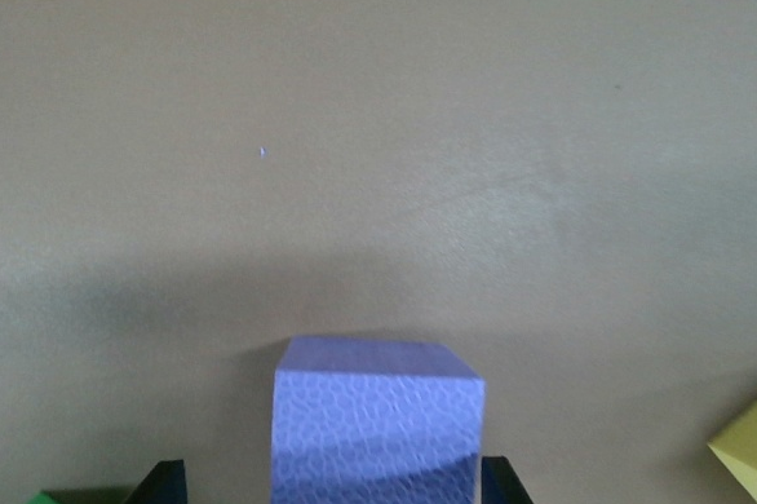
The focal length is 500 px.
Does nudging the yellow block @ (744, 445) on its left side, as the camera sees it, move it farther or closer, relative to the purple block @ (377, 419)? farther
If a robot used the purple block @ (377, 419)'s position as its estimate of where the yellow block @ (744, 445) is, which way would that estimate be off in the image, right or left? left
